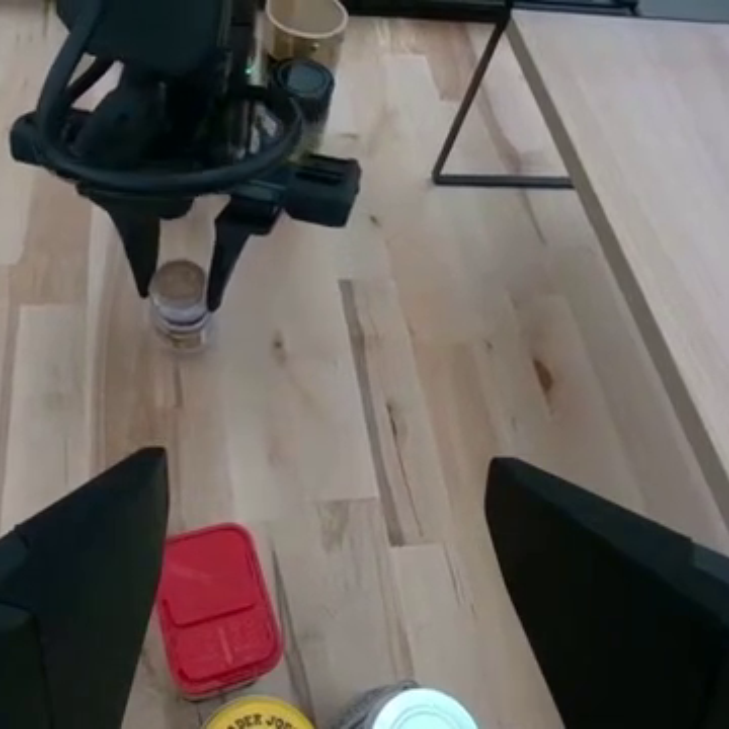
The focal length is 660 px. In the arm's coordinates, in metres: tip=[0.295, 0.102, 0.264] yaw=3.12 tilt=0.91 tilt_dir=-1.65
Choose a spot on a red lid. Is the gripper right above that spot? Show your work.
Red lid: pixel (219, 628)
Spot straight below the gripper: (259, 650)
Error right in the image ≈ -0.016 m
Error up in the image ≈ 0.009 m
Image right, in the arm's axes = (cos(yaw), sin(yaw)) = (cos(3.12), sin(3.12)) = (-1.000, 0.022)
Image up, in the arm's axes = (-sin(yaw), cos(yaw)) = (-0.022, -1.000)
Move = error right × image right + error up × image up = -0.016 × (-1.000, 0.022) + 0.009 × (-0.022, -1.000) = (0.016, -0.009) m
Goal = tip + move = (0.295, 0.102) + (0.016, -0.009) = (0.311, 0.093) m
Distance to move = √(0.016² + (-0.009)²) = 0.018 m
Lined up (within 0.02 m)? 0.018 < 0.02, so yes
